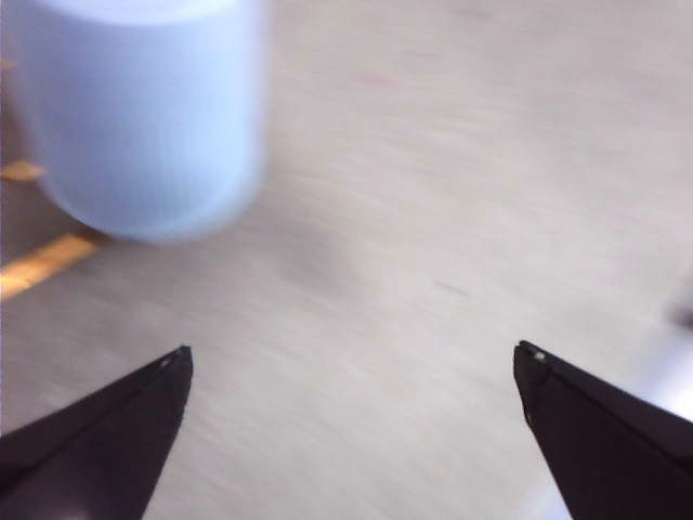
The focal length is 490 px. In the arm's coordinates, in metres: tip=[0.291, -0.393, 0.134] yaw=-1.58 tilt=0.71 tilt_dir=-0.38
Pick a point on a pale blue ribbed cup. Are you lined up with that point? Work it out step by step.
Pale blue ribbed cup: pixel (141, 92)
Where the gripper would land, going straight down: (284, 382)
Error right in the picture ~ -0.058 m
Error up in the picture ~ 0.059 m
Picture right, in the arm's axes = (cos(yaw), sin(yaw)) = (cos(-1.58), sin(-1.58)) = (-0.009, -1.000)
Picture up, in the arm's axes = (-sin(yaw), cos(yaw)) = (1.000, -0.009)
Move = error right * picture right + error up * picture up = -0.058 * (-0.009, -1.000) + 0.059 * (1.000, -0.009) = (0.060, 0.057) m
Goal = tip + move = (0.291, -0.393) + (0.060, 0.057) = (0.351, -0.336) m
Length of the move = sqrt(0.060**2 + 0.057**2) = 0.083 m
Lined up (within 0.02 m)? 0.083 >= 0.02, so no
